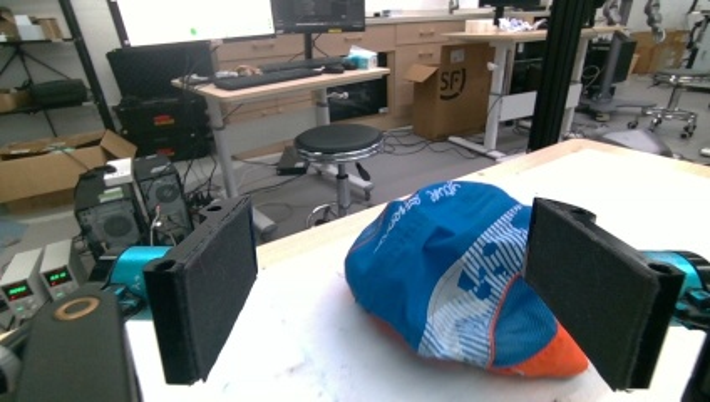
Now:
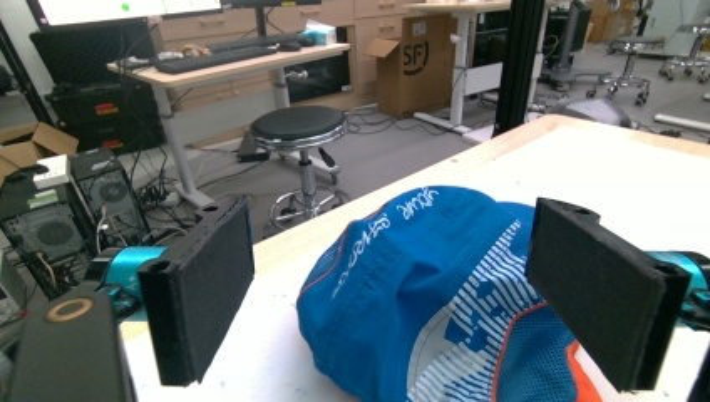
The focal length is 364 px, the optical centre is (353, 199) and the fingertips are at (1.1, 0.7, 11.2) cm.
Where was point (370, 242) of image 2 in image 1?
[405, 212]
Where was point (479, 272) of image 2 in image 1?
[486, 236]
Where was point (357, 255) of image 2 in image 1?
[395, 222]
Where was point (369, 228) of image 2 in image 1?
[404, 204]
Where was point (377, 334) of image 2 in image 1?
[407, 274]
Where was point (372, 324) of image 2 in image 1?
[404, 267]
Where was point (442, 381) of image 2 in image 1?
[454, 317]
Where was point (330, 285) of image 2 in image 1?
[373, 245]
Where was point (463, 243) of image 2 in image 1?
[475, 218]
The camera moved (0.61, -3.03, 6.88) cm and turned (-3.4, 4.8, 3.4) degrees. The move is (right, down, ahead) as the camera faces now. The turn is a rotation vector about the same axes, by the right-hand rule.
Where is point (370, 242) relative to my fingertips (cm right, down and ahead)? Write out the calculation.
Match in image 1: (405, 212)
Lens distortion: small
Without the rotation = (405, 212) rotated by (3.4, -4.8, -3.4) degrees = (374, 188)
Parallax in y = 188 − 242 = -54 px
Pixels from centre = 188 − 199 = -11 px
Depth = (focal length × move down − pixels from centre × move ahead) / parallax = (364 × (-3.03) − (-11) × 6.88) / (-54) = (-1102.92 − (-75.68)) / (-54) = -1027.24 / (-54) = 19.0 cm
Right of the camera = (x − centre x) × depth / focal length = (370 − 353) × 19.0 / 364 = 0.9 cm
Down from the camera = (y − centre y) × depth / focal length = (242 − 199) × 19.0 / 364 = 2.2 cm
From the fingertips = (right, down, depth) − fingertips = (0.9, 2.2, 19.0) − (1.1, 0.7, 11.2) = (-0.2, 1.5, 7.8) cm
Would closing now pinch that exact spot? no
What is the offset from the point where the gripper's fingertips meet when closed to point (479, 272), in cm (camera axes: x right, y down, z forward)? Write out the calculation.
Match in image 1: (486, 236)
Lens distortion: small
Without the rotation = (486, 236) rotated by (3.4, -4.8, -3.4) degrees = (453, 207)
Parallax in y = 207 − 272 = -65 px
Pixels from centre = 207 − 199 = 8 px
Depth = (focal length × move down − pixels from centre × move ahead) / parallax = (364 × (-3.03) − 8 × 6.88) / (-65) = (-1102.92 − 55.04) / (-65) = -1157.96 / (-65) = 17.8 cm
Right of the camera = (x − centre x) × depth / focal length = (479 − 353) × 17.8 / 364 = 6.2 cm
Down from the camera = (y − centre y) × depth / focal length = (272 − 199) × 17.8 / 364 = 3.6 cm
From the fingertips = (right, down, depth) − fingertips = (6.2, 3.6, 17.8) − (1.1, 0.7, 11.2) = (5.1, 2.9, 6.6) cm
Would closing now pinch that exact spot? no
